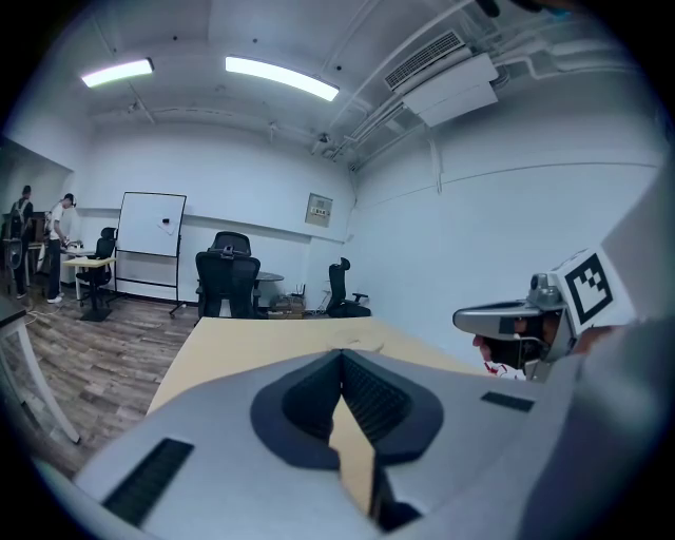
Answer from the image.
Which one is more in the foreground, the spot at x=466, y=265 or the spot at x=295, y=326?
spot at x=295, y=326
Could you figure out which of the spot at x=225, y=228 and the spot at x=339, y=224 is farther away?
spot at x=339, y=224
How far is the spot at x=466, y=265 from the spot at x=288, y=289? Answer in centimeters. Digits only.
256
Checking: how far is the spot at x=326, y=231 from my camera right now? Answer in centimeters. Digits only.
282
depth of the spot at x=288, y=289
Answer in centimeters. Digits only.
271
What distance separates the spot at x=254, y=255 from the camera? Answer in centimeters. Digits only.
240
